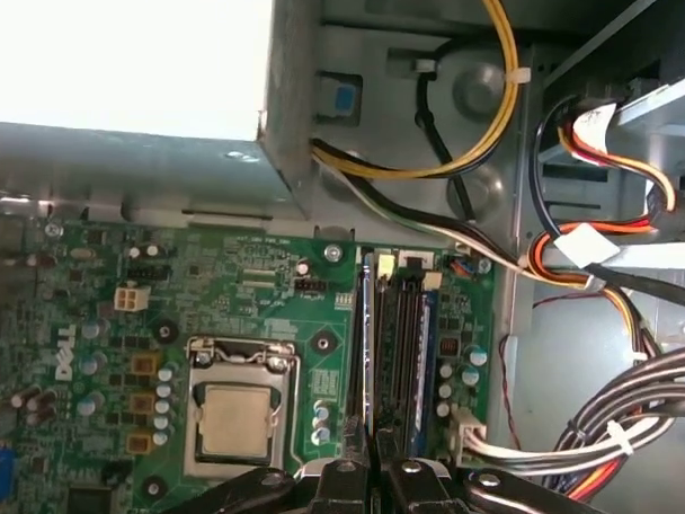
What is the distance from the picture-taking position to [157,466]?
21.0 cm

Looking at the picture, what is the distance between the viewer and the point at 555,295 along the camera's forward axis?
0.230 metres

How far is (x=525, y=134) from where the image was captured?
225 mm

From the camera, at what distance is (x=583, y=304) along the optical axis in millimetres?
232

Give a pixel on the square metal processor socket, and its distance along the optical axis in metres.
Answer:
[237, 417], 0.207 metres

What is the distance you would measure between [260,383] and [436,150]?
14.3 centimetres

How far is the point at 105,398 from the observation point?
211 millimetres

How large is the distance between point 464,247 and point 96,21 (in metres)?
0.177

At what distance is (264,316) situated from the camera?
0.213 meters

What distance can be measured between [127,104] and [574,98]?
0.494ft

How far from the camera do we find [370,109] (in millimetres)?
227

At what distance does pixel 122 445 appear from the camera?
21.0cm

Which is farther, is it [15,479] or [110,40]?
[15,479]

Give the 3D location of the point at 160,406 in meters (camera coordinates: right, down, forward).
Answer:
(-0.084, 0.069, 0.203)

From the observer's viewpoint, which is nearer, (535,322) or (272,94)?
(272,94)

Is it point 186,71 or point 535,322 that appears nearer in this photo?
point 186,71

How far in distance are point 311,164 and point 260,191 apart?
7.9cm

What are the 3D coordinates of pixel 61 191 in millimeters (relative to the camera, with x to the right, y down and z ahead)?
(-114, -27, 179)

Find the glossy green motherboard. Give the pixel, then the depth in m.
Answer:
[266,301], 0.213 m
